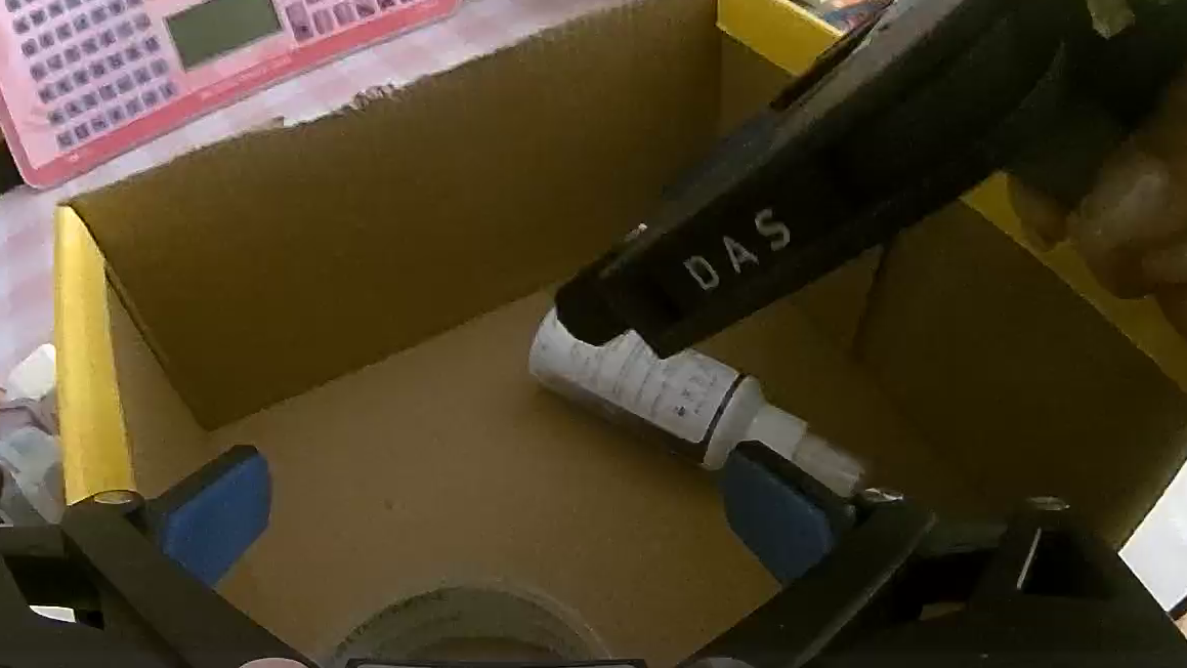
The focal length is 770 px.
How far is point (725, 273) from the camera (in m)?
0.120
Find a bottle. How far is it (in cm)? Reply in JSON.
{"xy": [692, 401], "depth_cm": 23.4}
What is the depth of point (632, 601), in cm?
22.1
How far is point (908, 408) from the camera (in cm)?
24.8
